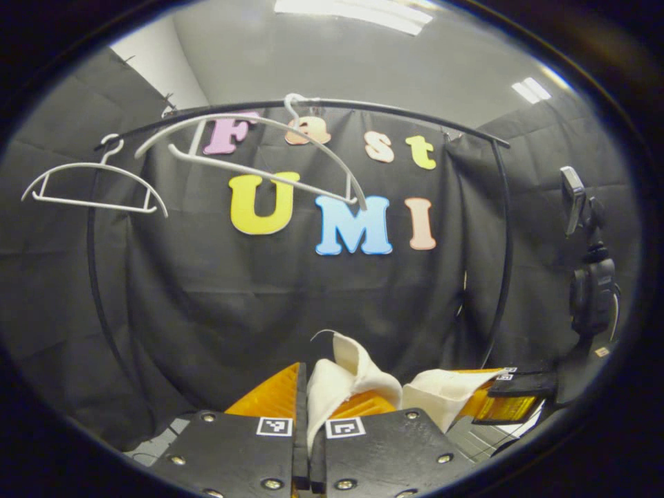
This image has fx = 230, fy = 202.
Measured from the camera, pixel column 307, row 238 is 35 inches away.
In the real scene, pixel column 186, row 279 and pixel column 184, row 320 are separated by 8 inches, point to point.
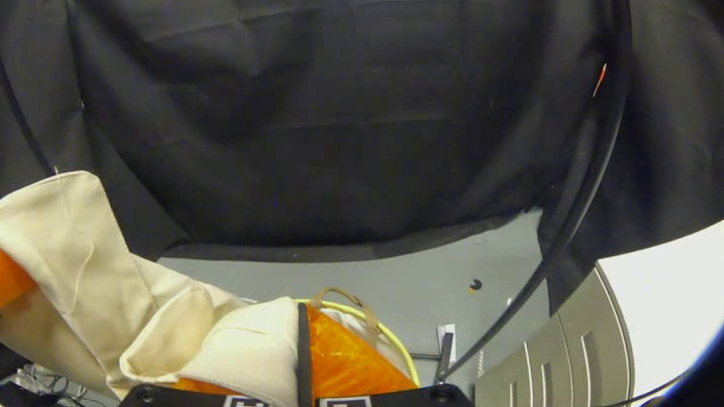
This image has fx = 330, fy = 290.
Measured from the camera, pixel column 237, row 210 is 40 inches away.
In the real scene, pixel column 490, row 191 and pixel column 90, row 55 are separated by 56 inches, point to point.
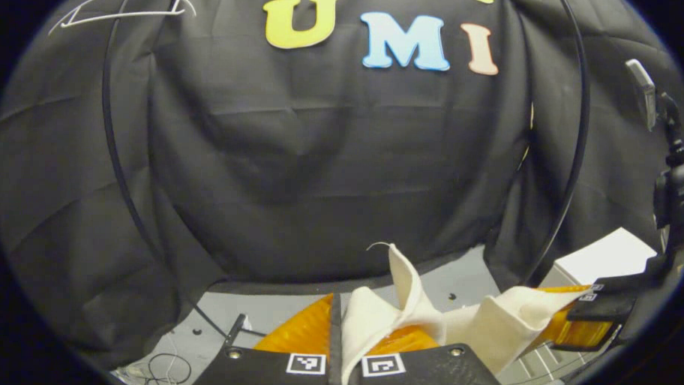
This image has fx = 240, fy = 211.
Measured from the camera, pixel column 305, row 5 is 24 inches away.
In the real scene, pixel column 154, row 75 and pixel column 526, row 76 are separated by 58 inches, point to point.
